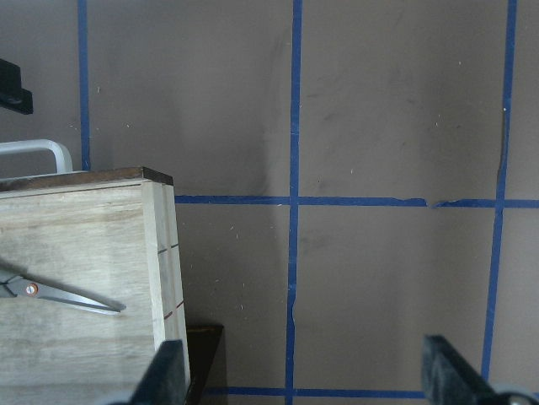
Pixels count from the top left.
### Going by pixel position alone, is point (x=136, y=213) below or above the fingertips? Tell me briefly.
Point (x=136, y=213) appears above the fingertips in the camera image.

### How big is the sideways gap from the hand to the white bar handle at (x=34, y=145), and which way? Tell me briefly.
From here, 212 mm to the left.

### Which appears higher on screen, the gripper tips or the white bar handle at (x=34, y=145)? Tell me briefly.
The white bar handle at (x=34, y=145) is higher in the photo.

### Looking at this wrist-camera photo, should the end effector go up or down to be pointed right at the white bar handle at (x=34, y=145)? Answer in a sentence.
Move up in the image.

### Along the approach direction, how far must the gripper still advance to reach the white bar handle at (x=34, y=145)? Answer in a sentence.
The white bar handle at (x=34, y=145) is 175 mm ahead.

